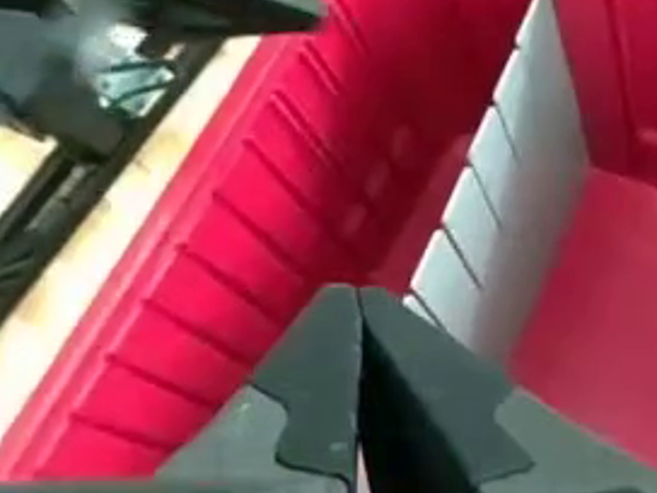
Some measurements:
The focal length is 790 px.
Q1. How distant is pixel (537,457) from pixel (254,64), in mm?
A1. About 361 mm.

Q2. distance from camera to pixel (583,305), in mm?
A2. About 463 mm.

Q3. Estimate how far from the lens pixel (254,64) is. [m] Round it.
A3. About 0.40 m.

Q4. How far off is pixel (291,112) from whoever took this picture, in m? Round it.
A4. About 0.41 m.

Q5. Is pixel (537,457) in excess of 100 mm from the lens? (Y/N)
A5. N.

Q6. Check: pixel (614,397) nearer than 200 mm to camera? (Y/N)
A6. N.

